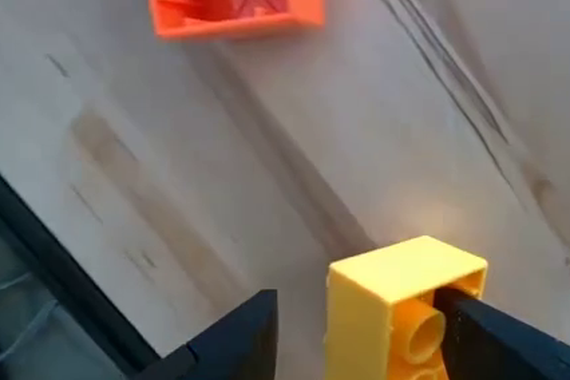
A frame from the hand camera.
* **the yellow two-by-four brick at x=402, y=343 depth value:** 9.0 centimetres
* **left/right shift for the yellow two-by-four brick at x=402, y=343:** 0.6 centimetres to the right
